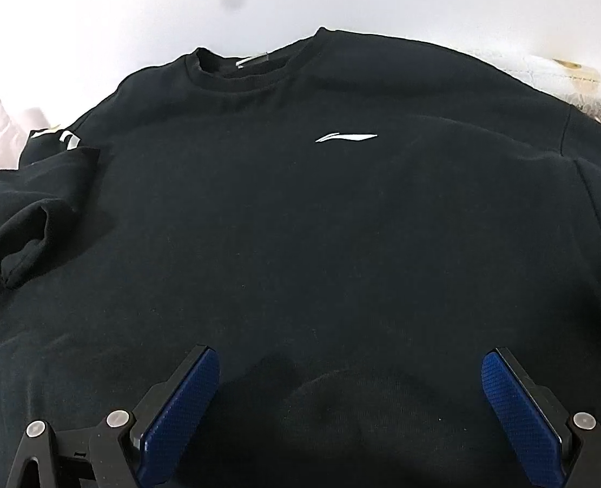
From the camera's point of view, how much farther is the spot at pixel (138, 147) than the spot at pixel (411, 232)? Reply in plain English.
From the viewpoint, the spot at pixel (138, 147) is farther than the spot at pixel (411, 232) by approximately 0.15 m.

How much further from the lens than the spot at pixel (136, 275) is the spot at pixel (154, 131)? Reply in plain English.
Compared with the spot at pixel (136, 275), the spot at pixel (154, 131) is farther from the lens by 0.14 m.

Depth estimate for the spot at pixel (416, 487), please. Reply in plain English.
The distance from the camera to the spot at pixel (416, 487) comes out to 0.08 m.

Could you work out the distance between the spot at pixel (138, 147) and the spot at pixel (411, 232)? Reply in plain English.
A straight line from the spot at pixel (138, 147) to the spot at pixel (411, 232) would be 0.28 m long.

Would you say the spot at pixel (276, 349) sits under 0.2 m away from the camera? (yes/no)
yes

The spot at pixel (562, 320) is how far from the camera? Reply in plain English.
The camera sees the spot at pixel (562, 320) at a depth of 0.10 m.

